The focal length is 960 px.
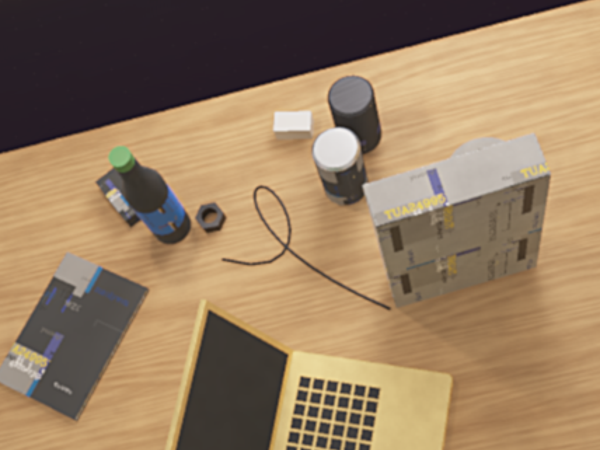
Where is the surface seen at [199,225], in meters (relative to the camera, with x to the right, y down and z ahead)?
(-0.149, 0.000, 1.417)

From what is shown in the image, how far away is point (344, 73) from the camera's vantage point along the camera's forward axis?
1.483 m

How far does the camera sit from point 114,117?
191.8 centimetres

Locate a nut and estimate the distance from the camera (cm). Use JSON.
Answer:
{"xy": [208, 210], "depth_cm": 141.9}

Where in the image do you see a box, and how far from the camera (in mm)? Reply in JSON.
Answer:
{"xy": [461, 219], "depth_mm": 1098}

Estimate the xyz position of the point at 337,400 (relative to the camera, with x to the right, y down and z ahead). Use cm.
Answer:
(5.0, 23.5, 127.2)

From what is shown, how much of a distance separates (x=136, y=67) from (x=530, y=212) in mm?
916

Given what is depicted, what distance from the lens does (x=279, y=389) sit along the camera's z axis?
127.7 cm

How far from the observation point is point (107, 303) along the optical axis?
1.388 metres

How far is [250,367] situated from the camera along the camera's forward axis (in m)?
1.225

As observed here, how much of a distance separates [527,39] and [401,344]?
1.666 feet

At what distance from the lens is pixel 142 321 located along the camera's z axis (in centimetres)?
137.8

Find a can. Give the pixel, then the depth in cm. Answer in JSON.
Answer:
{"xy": [339, 166], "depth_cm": 128.5}

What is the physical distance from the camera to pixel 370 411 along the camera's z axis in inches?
49.50

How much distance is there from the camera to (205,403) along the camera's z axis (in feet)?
3.765
